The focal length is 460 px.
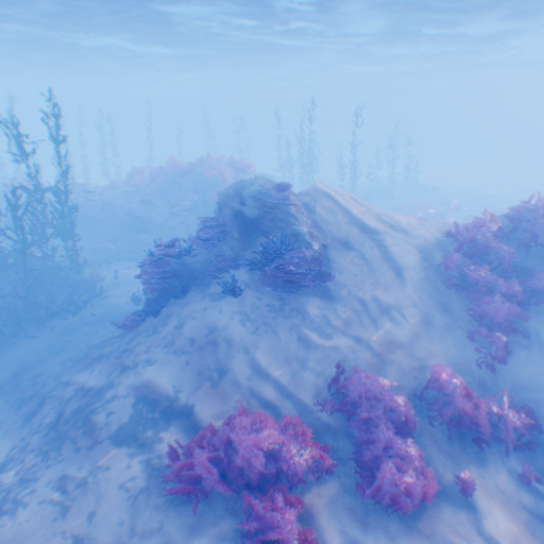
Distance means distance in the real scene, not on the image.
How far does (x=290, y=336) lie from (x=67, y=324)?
9.04m

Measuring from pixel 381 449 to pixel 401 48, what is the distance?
4013 cm

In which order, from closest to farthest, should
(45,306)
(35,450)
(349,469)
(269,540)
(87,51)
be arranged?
(269,540), (349,469), (35,450), (45,306), (87,51)

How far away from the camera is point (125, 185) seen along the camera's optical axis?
98.5 ft

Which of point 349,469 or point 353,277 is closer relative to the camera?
point 349,469

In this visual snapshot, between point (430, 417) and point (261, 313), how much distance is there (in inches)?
172

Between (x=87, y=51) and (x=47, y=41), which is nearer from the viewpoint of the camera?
(x=47, y=41)

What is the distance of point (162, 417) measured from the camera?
9.44 meters

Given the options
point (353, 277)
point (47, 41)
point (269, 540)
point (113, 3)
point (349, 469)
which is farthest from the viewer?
point (47, 41)

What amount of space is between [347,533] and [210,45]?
127ft

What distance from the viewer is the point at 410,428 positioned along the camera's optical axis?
862 cm

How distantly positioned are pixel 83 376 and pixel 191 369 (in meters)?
3.14

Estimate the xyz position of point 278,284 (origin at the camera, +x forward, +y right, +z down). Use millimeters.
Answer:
(11221, 215, 284)

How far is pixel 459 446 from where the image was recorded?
8807 mm

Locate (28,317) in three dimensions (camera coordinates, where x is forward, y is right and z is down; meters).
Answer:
(16.48, -8.01, 1.49)

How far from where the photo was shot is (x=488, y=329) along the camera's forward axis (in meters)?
10.8

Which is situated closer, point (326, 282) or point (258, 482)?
point (258, 482)

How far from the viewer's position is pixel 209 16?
28121mm

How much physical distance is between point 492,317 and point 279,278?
17.2 feet

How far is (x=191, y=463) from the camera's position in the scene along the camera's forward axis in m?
7.98

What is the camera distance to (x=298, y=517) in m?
7.46

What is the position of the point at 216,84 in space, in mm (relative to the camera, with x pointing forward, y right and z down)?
(72724, -8325, -29348)

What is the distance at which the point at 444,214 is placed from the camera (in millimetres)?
29524
